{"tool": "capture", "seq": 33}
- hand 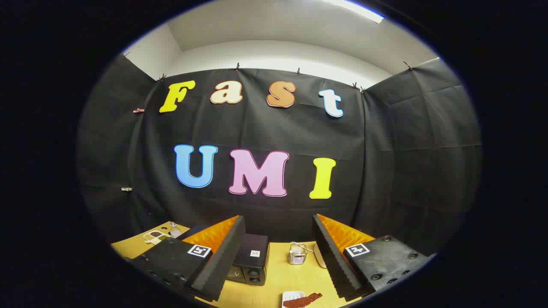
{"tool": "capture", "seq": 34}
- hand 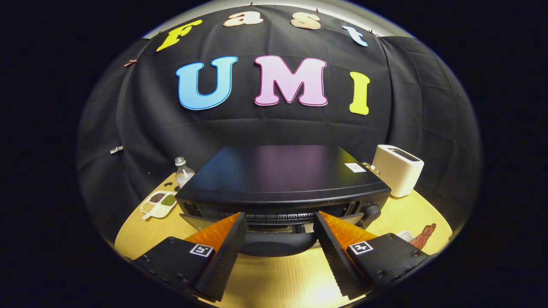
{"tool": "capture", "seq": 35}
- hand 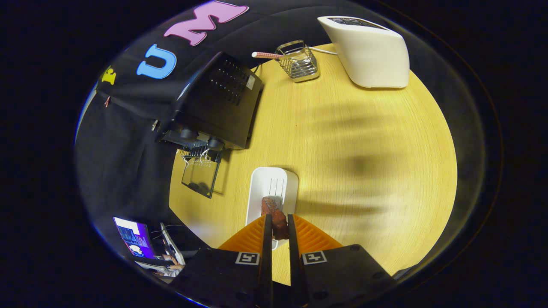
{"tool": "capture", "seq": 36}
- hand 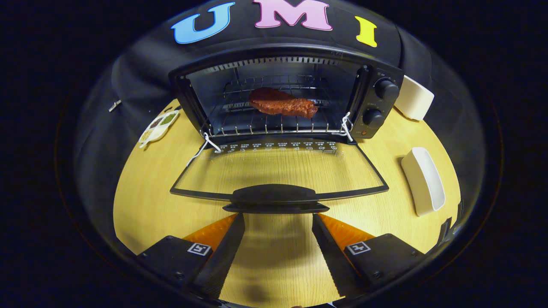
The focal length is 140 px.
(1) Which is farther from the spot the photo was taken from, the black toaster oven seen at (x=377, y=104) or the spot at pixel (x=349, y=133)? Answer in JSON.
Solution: {"estimate": "spot at pixel (x=349, y=133)"}
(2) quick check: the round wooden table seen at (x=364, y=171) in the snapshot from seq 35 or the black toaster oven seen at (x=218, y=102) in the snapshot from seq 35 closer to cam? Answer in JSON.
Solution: {"estimate": "round wooden table"}
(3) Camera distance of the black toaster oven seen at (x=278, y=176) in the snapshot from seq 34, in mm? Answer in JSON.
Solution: {"estimate_mm": 215}
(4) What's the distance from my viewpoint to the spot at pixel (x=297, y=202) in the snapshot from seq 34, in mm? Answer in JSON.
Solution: {"estimate_mm": 158}
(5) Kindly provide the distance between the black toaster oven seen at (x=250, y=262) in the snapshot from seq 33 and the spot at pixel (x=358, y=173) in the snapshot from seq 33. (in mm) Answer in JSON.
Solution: {"estimate_mm": 896}
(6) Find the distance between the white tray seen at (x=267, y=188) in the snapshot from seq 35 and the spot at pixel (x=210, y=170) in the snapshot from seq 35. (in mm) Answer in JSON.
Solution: {"estimate_mm": 245}
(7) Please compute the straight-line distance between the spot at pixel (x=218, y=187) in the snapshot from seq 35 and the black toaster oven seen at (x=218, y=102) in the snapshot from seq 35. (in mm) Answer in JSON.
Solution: {"estimate_mm": 268}
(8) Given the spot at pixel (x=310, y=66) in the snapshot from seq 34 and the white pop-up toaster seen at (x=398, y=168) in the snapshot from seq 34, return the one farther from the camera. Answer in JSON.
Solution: {"estimate": "spot at pixel (x=310, y=66) in the snapshot from seq 34"}
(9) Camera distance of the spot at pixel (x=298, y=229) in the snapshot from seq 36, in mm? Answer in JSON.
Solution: {"estimate_mm": 171}
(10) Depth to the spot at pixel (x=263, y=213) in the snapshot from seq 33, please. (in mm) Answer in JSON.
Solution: {"estimate_mm": 792}
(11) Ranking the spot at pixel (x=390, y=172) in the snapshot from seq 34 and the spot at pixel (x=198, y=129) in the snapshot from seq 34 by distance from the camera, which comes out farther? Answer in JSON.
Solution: {"estimate": "spot at pixel (x=198, y=129) in the snapshot from seq 34"}
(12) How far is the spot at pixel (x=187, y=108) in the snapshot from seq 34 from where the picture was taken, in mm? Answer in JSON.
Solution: {"estimate_mm": 558}
